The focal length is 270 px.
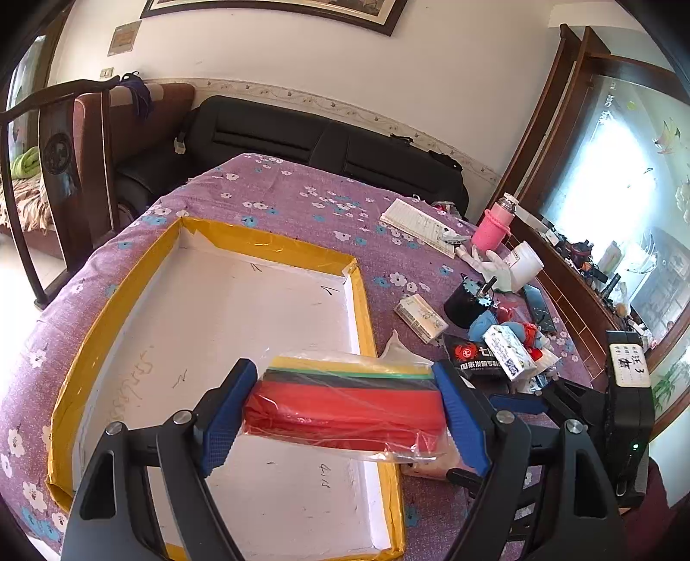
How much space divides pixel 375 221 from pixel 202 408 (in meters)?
0.54

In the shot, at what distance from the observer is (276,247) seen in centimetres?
31.7

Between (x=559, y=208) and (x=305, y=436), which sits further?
(x=559, y=208)

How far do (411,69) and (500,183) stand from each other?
3.288 ft

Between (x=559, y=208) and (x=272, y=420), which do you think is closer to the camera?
(x=272, y=420)

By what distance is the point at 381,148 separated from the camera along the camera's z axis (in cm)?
144.5

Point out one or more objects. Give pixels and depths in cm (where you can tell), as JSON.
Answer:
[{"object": "yellow-rimmed tray", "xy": [111, 306]}, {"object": "purple flowered worktop", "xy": [302, 203], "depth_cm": 50.9}]

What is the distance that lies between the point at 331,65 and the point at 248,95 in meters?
0.58

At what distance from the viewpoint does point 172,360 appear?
7.30 inches

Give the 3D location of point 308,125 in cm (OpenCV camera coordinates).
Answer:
(-21.2, -97.1, 134.0)

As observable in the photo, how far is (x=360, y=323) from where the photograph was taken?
0.27 metres

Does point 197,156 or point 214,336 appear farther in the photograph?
point 197,156

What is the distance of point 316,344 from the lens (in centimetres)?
26.0

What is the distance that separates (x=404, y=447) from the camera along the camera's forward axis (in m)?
0.09

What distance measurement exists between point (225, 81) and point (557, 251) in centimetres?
225.2

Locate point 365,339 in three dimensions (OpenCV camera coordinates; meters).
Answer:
(0.020, 0.046, 0.247)

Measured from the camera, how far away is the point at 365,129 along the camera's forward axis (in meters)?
1.47

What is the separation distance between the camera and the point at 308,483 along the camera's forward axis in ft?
0.51
